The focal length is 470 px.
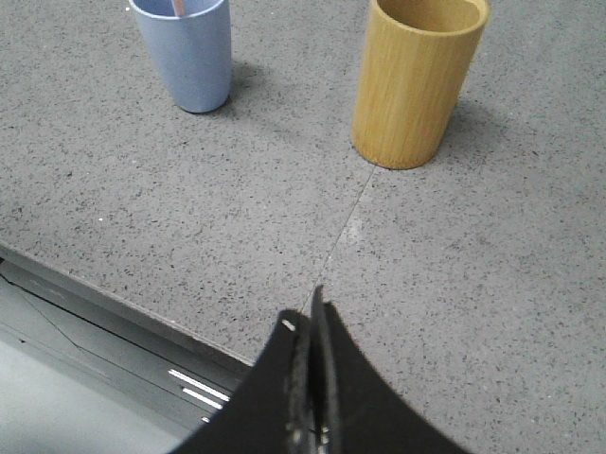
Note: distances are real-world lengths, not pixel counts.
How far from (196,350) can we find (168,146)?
187mm

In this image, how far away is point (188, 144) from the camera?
1.388ft

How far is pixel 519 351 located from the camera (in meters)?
0.314

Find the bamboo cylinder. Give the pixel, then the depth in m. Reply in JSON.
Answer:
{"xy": [417, 79], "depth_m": 0.328}

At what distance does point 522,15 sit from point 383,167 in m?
0.308

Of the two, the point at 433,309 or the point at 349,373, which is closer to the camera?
the point at 349,373

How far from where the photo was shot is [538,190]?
15.63 inches

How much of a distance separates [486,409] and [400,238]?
0.131 m

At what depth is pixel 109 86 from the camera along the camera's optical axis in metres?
0.468

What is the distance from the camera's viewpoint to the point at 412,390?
298mm

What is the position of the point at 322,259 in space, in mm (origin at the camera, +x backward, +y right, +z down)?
(-353, 17, 33)

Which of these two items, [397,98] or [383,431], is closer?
[383,431]

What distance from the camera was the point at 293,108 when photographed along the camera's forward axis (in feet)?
1.487

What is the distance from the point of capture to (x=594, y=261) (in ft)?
1.169

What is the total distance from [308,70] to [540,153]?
23.8cm

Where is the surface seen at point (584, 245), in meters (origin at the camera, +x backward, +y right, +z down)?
(-0.365, 0.221, 0.023)

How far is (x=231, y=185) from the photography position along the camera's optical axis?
395 millimetres

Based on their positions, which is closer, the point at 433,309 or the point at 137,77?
the point at 433,309
